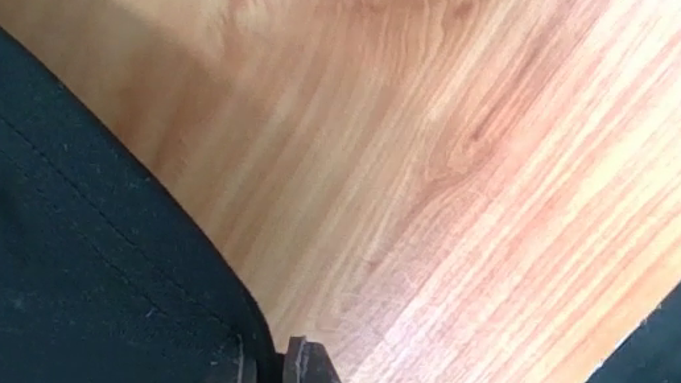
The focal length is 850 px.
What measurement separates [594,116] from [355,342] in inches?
3.93

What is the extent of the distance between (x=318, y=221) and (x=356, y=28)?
5.9 cm

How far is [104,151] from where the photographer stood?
0.215m

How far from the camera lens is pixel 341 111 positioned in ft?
0.845

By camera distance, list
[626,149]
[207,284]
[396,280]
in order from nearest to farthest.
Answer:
[207,284] < [626,149] < [396,280]

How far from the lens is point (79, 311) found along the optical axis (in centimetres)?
22.8

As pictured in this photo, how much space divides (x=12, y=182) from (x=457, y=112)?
127 mm

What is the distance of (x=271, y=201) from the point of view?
268mm

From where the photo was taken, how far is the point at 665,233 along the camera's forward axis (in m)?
0.252

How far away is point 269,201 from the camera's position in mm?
268

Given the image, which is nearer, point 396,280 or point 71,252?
point 71,252

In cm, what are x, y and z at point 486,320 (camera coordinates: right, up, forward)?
(4.5, -4.0, 26.6)

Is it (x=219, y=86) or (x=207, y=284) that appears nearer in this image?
(x=207, y=284)

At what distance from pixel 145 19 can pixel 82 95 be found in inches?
1.30

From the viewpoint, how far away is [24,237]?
22.9cm

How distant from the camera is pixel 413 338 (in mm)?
272

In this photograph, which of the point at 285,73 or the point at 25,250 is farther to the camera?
the point at 285,73

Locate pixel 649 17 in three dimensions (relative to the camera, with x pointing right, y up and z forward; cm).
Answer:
(8.2, 4.6, 23.9)

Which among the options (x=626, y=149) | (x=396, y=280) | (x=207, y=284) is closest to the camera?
(x=207, y=284)

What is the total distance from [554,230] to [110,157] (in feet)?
0.427

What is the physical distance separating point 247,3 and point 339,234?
75 millimetres

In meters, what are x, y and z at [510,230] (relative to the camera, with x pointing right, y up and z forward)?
(0.050, -0.012, 0.258)

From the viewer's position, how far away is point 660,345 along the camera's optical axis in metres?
0.272
